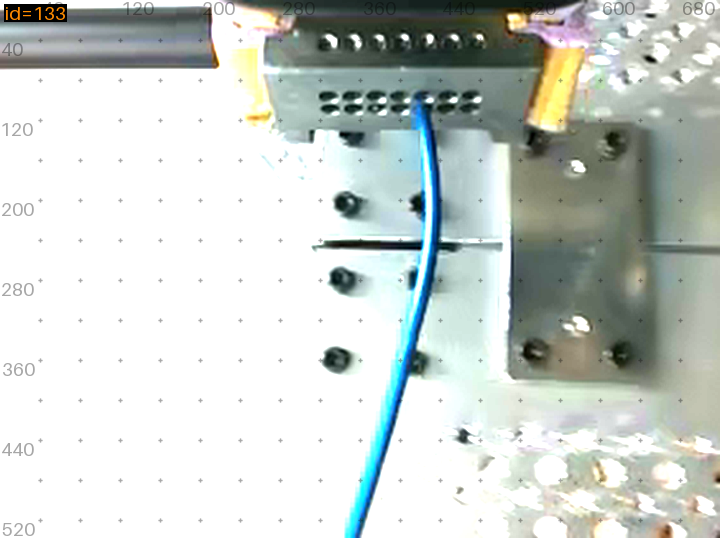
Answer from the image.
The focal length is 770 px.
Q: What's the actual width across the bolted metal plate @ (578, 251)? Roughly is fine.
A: 2 in
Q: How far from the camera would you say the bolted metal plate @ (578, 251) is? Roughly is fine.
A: 11 in
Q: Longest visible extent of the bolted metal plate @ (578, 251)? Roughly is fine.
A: 4 in
